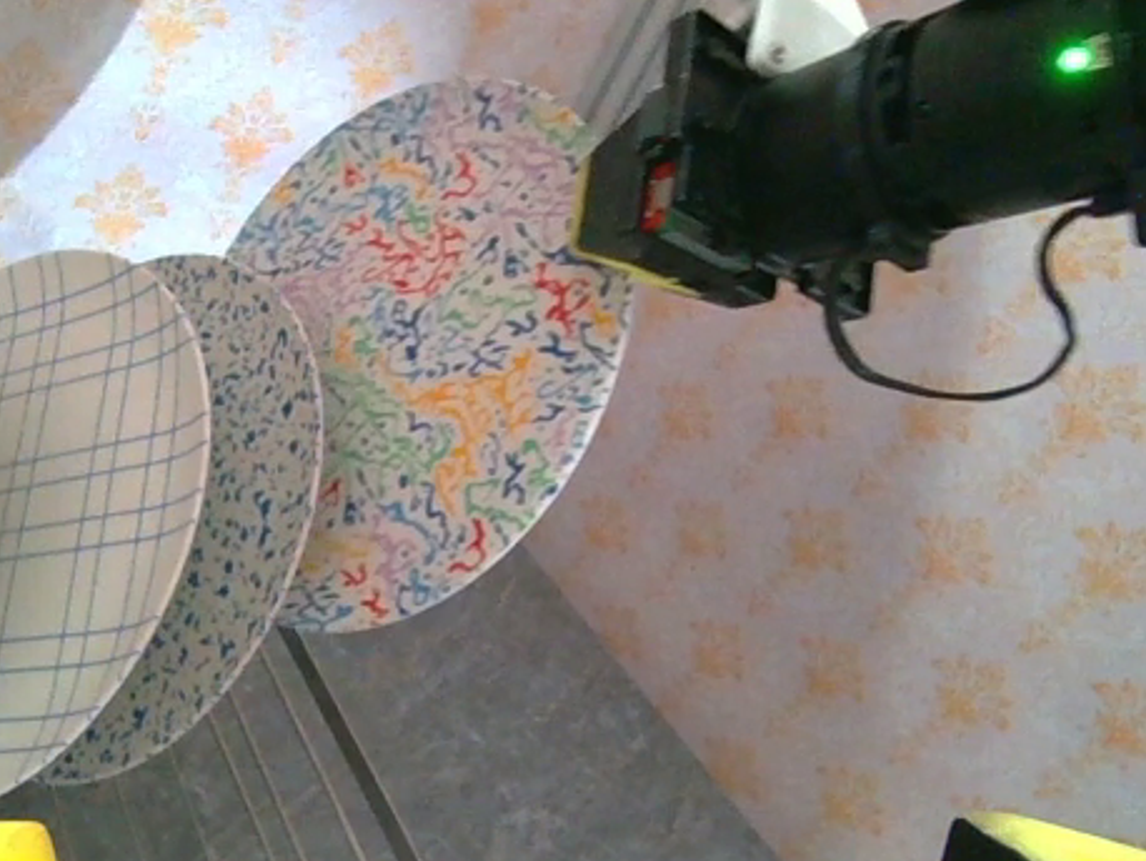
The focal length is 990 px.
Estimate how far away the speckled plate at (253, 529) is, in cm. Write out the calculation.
True span ≈ 21.3 cm
Opposite edges: (154, 754), (252, 279)
Span in pixels = √((252 − 154)² + (754 − 279)²) = 485 px
Distance = focal length × true span / span in pixels = 990 × 21.3 / 485 = 43.5 cm
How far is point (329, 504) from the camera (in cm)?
41.9
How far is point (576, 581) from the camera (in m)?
0.861
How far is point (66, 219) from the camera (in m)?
0.587
